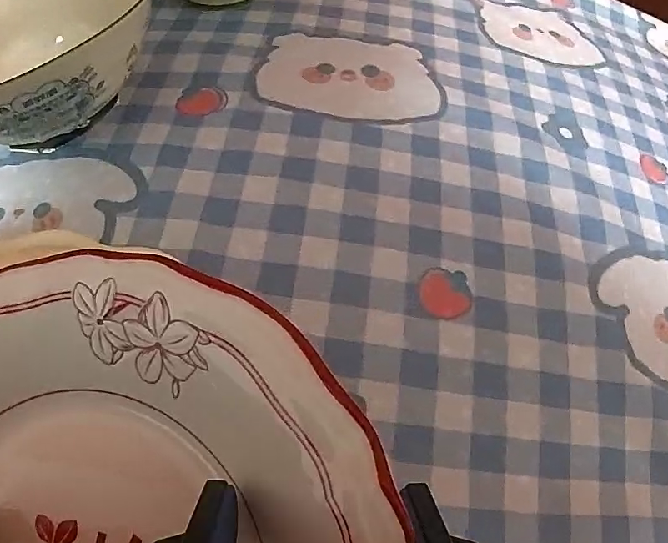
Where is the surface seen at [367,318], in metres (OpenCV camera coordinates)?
(0.013, 0.018, 0.200)

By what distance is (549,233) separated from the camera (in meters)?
0.233

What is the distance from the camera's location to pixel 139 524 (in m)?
0.117

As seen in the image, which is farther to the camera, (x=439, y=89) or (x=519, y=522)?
(x=439, y=89)

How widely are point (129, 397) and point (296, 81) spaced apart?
0.197 meters

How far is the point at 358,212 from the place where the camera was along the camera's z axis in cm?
22.5

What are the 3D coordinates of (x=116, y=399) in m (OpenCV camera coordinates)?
(-0.061, 0.035, 0.132)

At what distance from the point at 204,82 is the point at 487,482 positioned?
238mm

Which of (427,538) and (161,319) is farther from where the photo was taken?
(161,319)

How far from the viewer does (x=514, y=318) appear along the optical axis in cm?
20.8

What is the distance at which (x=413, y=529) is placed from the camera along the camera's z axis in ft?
0.305

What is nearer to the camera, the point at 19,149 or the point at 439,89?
the point at 19,149

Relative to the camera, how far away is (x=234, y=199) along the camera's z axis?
223 mm

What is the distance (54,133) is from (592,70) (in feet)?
1.106

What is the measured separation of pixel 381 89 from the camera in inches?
10.62

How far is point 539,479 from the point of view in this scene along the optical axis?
175mm

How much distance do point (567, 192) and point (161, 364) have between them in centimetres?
21.7

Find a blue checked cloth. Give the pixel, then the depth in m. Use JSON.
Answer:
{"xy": [524, 230], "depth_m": 0.232}
